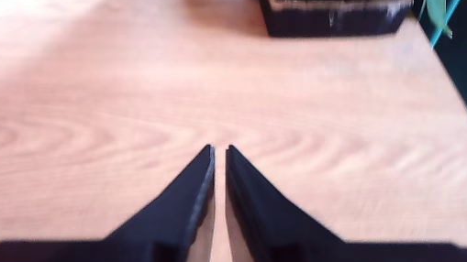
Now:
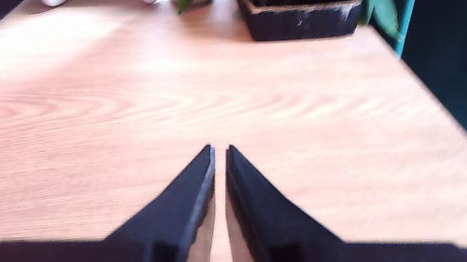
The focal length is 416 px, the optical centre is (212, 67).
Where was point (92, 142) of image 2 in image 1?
[59, 200]
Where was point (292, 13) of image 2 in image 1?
[322, 12]
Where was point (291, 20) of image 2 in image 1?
[320, 19]
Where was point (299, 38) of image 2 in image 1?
[327, 37]
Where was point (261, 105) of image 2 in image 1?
[273, 150]
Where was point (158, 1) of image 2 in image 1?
out of view
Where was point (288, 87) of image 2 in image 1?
[309, 120]
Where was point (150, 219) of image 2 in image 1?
on the gripper
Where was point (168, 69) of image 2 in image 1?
[161, 78]
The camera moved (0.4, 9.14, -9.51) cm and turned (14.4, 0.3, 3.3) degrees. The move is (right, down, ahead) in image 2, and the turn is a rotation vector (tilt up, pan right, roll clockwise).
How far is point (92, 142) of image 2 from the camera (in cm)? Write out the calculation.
Match in image 1: (59, 200)
Lens distortion: small
With the camera's turn undone = (59, 200) rotated by (-14.4, -0.3, -3.3) degrees = (49, 339)
Shift in y = 339 - 142 = 197 px
Pixels from centre = 339 - 67 = 272 px
Depth = (focal length × move down - pixels from centre × move ahead) / shift = (416 × 9.14 - 272 × (-9.51)) / 197 = (3802.24 - (-2586.72)) / 197 = 6388.96 / 197 = 32.4 cm
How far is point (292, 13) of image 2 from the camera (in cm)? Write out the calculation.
Match in image 1: (322, 12)
Lens distortion: small
With the camera's turn undone = (322, 12) rotated by (-14.4, -0.3, -3.3) degrees = (319, 111)
Shift in y = 111 - 13 = 98 px
Pixels from centre = 111 - 67 = 44 px
Depth = (focal length × move down - pixels from centre × move ahead) / shift = (416 × 9.14 - 44 × (-9.51)) / 98 = (3802.24 - (-418.44)) / 98 = 4220.68 / 98 = 43.1 cm
